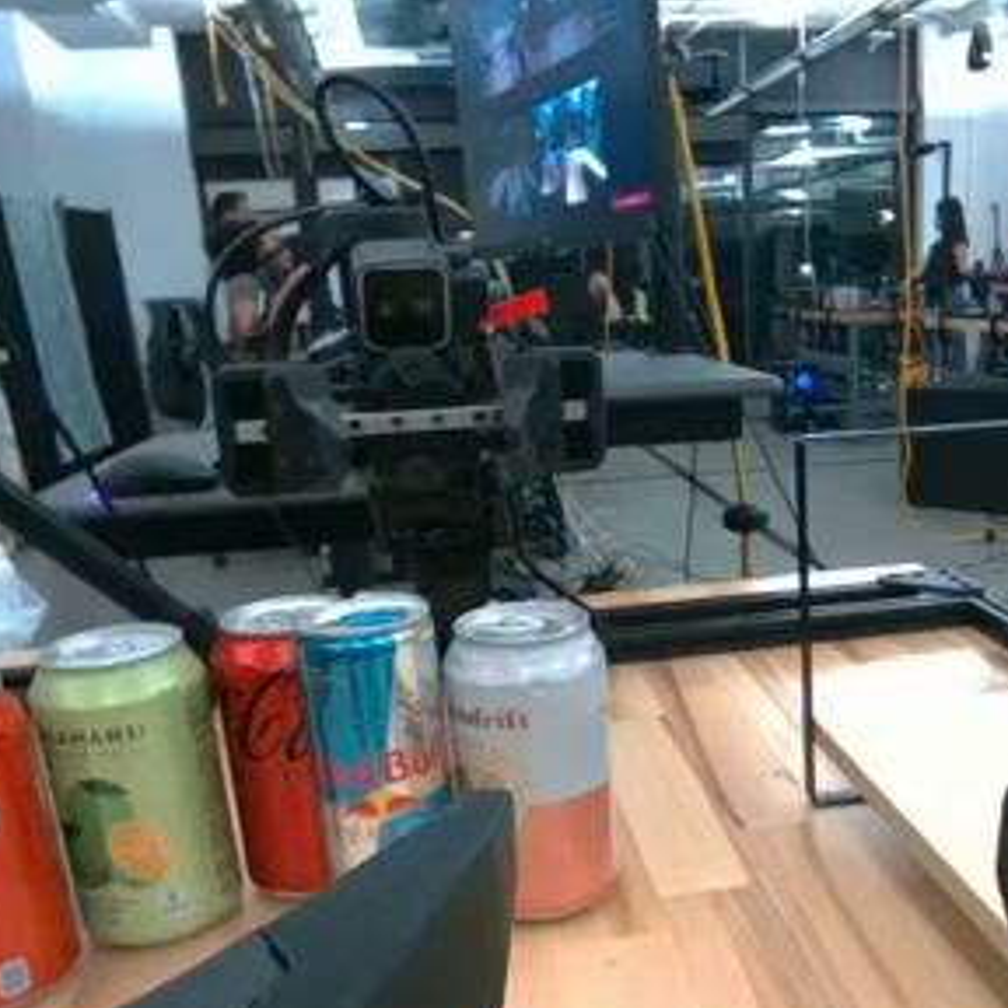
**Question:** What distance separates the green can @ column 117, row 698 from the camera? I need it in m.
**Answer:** 0.429

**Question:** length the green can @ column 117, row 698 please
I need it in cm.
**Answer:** 12.9

